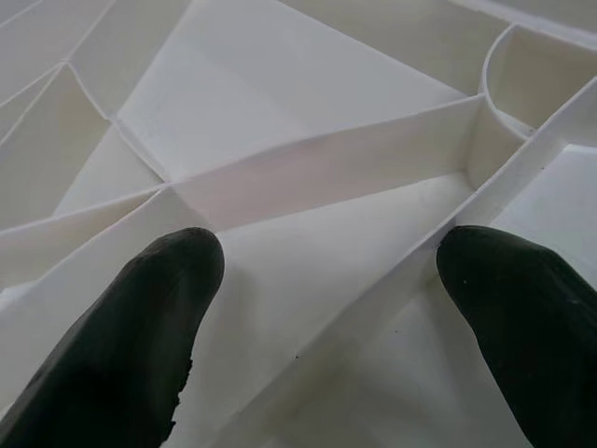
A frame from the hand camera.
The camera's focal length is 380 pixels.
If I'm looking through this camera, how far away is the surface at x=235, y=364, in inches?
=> I'd say 4.2 in.
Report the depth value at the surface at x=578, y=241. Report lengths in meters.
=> The depth is 0.104 m.
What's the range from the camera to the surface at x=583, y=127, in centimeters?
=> Maybe 10.4 cm.
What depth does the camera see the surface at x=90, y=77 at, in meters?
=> It's about 0.178 m away.
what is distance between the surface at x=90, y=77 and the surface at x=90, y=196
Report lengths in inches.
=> Roughly 2.4 in in a straight line.
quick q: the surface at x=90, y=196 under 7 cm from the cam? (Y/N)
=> N.
